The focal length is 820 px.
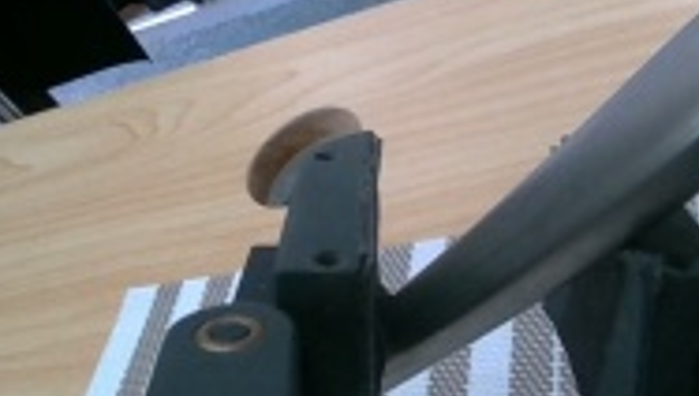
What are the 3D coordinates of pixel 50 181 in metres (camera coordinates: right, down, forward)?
(-0.142, -0.009, 0.396)

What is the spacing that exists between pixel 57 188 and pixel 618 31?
26.1 centimetres

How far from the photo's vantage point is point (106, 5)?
1.422 m

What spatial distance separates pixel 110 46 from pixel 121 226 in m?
1.233

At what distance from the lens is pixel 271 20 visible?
178.1cm

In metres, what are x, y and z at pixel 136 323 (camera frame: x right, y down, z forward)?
(-0.074, 0.044, 0.293)

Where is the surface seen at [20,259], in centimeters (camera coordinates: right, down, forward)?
(-14.1, 2.6, 36.1)

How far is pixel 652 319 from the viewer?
7.4cm

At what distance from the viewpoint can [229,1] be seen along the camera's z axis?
6.433ft

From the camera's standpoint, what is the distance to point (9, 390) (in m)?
0.304

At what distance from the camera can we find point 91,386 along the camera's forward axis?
0.282 metres

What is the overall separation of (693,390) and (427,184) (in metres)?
0.189

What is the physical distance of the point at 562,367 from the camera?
0.198 meters

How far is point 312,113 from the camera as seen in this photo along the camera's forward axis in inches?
12.82

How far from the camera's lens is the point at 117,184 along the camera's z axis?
14.22 inches

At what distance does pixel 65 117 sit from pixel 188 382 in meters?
0.397
